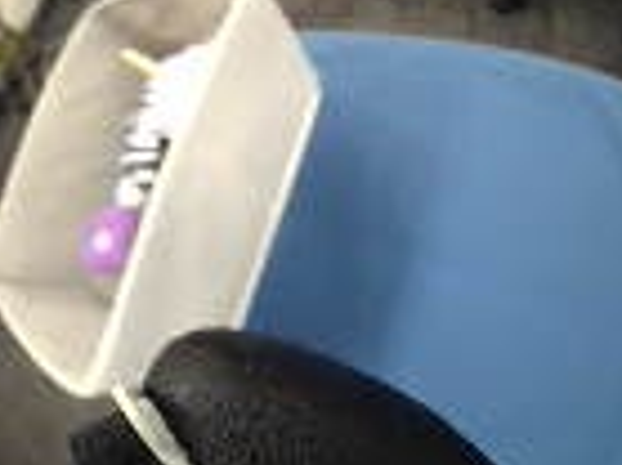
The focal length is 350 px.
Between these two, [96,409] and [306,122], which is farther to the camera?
[96,409]

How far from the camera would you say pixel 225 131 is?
0.236 metres

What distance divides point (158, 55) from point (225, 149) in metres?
0.226

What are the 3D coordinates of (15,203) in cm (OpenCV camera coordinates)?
(-30.5, -2.6, 27.5)

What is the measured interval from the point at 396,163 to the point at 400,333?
150mm

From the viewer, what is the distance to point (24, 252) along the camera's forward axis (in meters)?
0.295

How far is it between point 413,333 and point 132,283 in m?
0.227

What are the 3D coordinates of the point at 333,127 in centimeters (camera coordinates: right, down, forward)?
(2.6, -10.5, 34.8)

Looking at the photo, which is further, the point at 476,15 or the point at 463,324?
the point at 476,15

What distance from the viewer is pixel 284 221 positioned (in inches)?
13.53

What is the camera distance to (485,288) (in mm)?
286

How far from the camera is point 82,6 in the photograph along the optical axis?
1754mm

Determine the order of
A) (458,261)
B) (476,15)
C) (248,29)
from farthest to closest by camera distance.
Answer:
(476,15), (458,261), (248,29)

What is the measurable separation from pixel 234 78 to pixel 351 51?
0.611 ft

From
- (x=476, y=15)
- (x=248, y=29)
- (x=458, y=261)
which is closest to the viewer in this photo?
(x=248, y=29)

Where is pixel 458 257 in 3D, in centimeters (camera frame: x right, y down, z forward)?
(12.6, 2.2, 29.7)

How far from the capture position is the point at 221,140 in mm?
233

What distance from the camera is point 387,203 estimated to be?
0.322 meters

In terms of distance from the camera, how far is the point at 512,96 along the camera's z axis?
0.305m

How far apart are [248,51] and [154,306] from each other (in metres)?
0.195

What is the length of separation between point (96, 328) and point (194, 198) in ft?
0.597

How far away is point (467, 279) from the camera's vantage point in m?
0.291

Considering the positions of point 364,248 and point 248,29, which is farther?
point 364,248
